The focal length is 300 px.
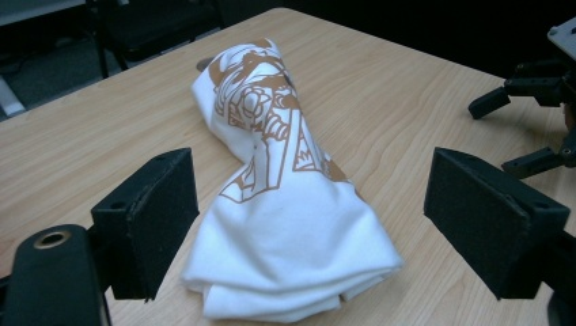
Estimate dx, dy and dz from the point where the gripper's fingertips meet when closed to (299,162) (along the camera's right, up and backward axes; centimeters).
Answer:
(-0.2, 0.8, -9.0)

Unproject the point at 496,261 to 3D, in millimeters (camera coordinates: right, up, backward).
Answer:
(51, -24, -71)

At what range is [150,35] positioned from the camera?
97.0 cm

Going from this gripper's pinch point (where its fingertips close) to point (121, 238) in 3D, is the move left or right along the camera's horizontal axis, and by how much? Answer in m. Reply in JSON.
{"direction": "left", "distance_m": 0.047}

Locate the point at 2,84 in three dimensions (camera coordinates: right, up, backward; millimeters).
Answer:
(-1423, 390, -1459)

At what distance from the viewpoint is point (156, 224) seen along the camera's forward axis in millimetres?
75

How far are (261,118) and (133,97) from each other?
249mm

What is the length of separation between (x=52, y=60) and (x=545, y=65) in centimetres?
224.0

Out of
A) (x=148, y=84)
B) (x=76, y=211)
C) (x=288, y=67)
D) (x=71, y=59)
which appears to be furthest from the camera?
(x=71, y=59)

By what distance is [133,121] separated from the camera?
350mm

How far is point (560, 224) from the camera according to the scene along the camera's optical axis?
0.205 ft

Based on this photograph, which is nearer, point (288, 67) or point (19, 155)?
point (19, 155)

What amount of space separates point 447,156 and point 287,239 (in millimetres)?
125

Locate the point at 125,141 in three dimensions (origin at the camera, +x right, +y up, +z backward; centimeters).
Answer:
(-18.0, 2.4, -32.5)

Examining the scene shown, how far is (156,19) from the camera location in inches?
40.84

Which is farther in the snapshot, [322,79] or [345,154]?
[322,79]

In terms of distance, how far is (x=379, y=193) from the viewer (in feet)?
0.91

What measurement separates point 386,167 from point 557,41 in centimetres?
17.8

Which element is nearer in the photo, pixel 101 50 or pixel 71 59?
pixel 101 50

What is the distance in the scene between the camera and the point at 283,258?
189 millimetres

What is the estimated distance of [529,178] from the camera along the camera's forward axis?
29.3cm

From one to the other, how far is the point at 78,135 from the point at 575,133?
49.8 cm

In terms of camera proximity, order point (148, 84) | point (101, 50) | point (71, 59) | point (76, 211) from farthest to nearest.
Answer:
1. point (71, 59)
2. point (101, 50)
3. point (148, 84)
4. point (76, 211)

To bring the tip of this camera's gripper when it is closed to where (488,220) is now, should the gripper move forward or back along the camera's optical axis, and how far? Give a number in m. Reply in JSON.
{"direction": "back", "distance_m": 0.040}

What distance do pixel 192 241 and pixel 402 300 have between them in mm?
169

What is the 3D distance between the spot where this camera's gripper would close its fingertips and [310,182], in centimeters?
8.7

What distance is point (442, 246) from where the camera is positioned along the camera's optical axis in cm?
24.1
